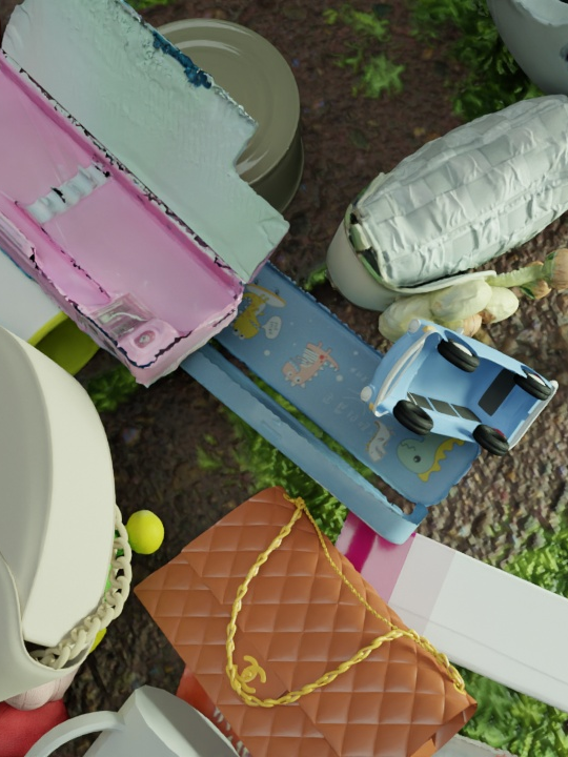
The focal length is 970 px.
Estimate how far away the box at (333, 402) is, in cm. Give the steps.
Edges: (232, 322), (442, 500)
Physical size ≈ 17.2 cm
Size in pixels = sqrt((442 - 232)^2 + (500 - 322)^2) = 275 px
Distance from the camera = focal length * physical size / size in pixels = 970 * 17.2 / 275 = 60.7 cm
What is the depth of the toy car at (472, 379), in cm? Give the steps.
Edges: (381, 359), (532, 424)
Physical size ≈ 9.5 cm
Size in pixels = sqrt((532 - 381)^2 + (424 - 359)^2) = 164 px
Distance from the camera = focal length * physical size / size in pixels = 970 * 9.5 / 164 = 56.2 cm
